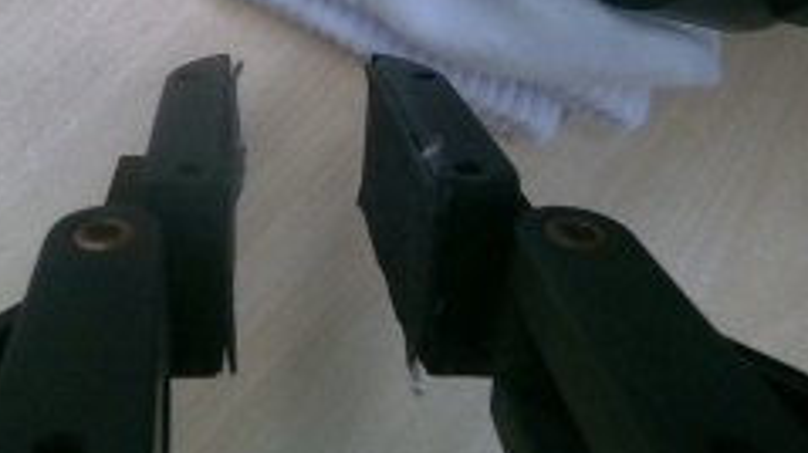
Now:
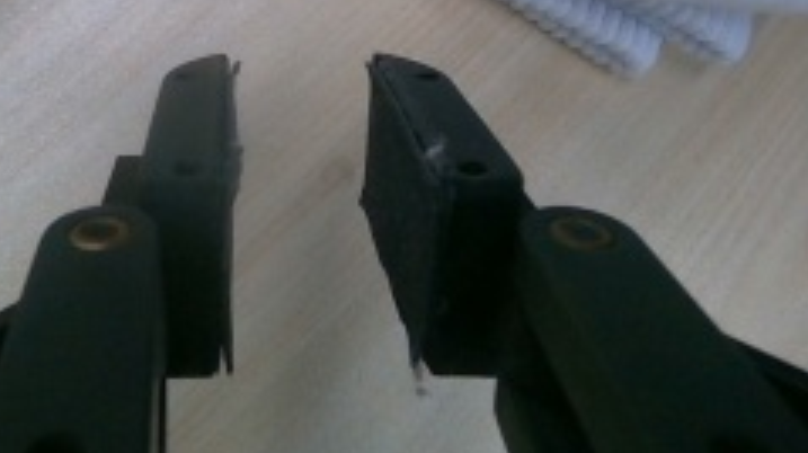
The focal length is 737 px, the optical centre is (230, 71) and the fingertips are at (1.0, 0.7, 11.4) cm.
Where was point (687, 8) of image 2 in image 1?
[578, 80]
